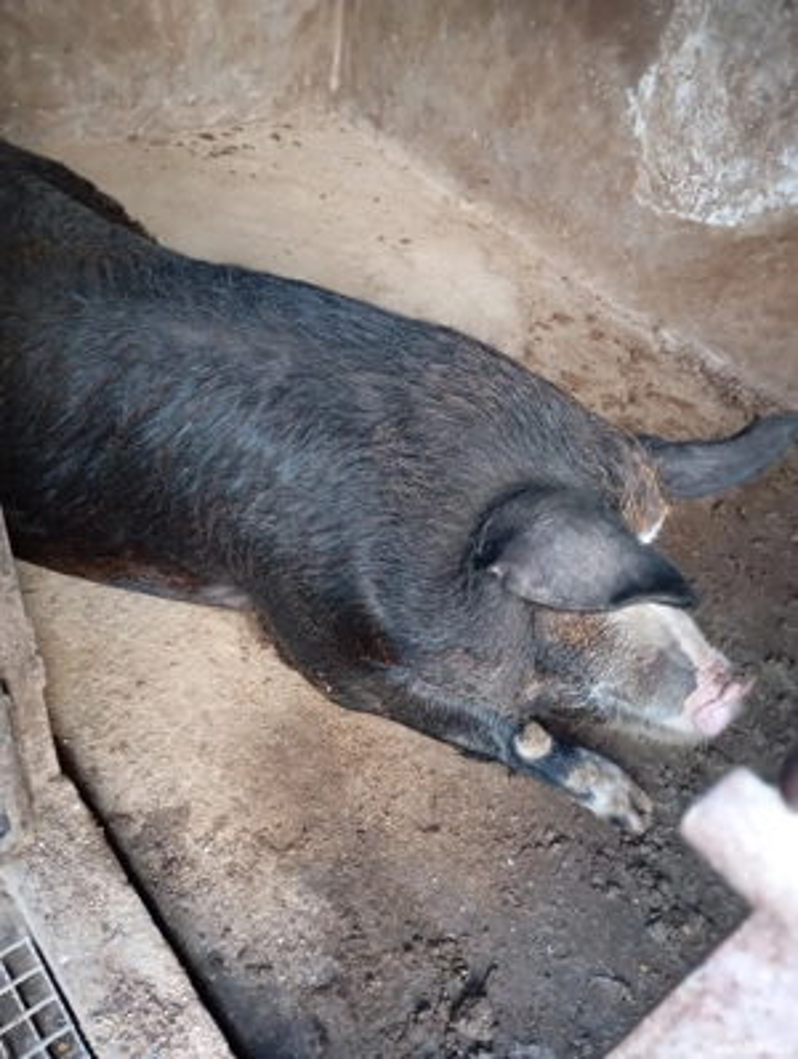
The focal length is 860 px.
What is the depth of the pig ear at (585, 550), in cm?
110.0
